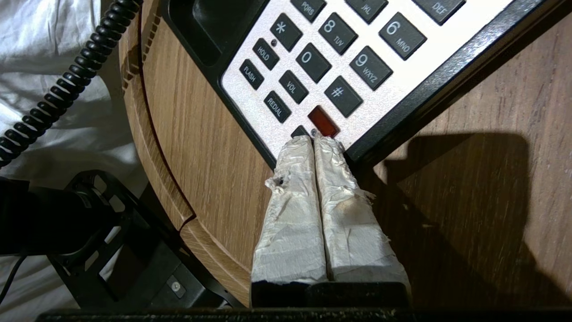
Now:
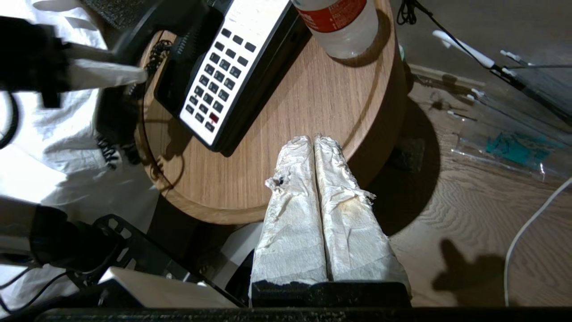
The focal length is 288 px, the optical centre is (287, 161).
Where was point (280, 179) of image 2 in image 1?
on the gripper
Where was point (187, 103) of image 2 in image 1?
[247, 55]
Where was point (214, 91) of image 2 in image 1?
[340, 45]
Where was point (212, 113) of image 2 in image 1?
[318, 111]
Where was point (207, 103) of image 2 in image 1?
[310, 73]
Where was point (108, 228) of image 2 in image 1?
[91, 193]
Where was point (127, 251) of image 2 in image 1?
[119, 230]
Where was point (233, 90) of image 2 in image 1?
[416, 61]
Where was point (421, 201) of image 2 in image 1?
hidden
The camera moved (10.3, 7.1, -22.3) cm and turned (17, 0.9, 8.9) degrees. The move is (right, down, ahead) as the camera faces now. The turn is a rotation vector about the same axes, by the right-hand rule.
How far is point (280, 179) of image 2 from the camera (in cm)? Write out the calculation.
Same point in image 1: it moves with the camera, so can't triangulate
Estimated depth ≈ 9.9 cm
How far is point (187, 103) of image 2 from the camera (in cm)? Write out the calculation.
Same point in image 1: (247, 55)
Lens distortion: small
Corrected for the turn = (247, 55) rotated by (-17, -0.9, -8.9) degrees = (236, 152)
Shift in x = 236 - 187 = 49 px
Pixels from centre = 236 - 287 = -51 px
Depth = (focal length × move right - pixels from centre × move ahead) / shift = (288 × 10.3 - (-51) × (-22.3)) / 49 = (2966.4 - 1137.3) / 49 = 1829.1 / 49 = 37.3 cm
